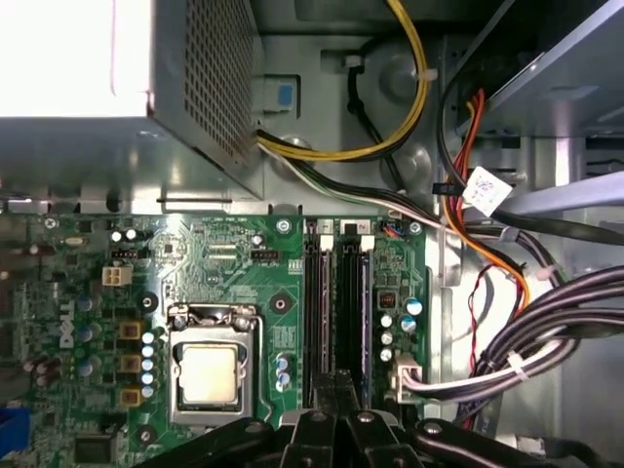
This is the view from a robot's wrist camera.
Suppose the square processor socket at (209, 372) gets bumped rightward in the photo. Does that move it toward the centre? yes
Seen through the back of a slide of this image, which side holds the square processor socket, right or left? right
